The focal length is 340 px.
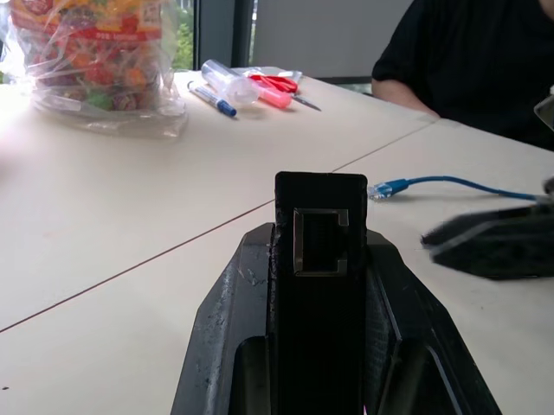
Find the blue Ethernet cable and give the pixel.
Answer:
(397, 186)

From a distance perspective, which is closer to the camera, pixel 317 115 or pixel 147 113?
pixel 147 113

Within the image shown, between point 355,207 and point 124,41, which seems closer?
point 355,207

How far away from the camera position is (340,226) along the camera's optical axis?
0.246ft

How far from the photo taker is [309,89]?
0.597m

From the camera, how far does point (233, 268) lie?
0.075m

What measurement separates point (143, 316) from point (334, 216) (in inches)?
4.97

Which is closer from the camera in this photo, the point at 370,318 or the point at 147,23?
the point at 370,318

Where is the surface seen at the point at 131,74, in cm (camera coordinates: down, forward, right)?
(-13.9, 35.2, -15.1)

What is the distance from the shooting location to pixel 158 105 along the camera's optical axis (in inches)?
15.13

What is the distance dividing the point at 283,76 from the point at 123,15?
338 mm

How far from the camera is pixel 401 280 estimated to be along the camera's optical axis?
0.229 feet

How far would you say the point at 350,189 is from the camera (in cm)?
7.8

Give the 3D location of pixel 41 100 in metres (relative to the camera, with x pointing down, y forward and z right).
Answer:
(-0.109, 0.340, -0.237)

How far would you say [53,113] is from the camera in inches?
13.32

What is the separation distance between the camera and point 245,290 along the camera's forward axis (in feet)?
0.218

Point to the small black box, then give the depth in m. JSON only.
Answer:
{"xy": [319, 259], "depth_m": 0.074}

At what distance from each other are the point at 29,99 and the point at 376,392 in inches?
16.79

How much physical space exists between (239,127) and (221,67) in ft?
0.503
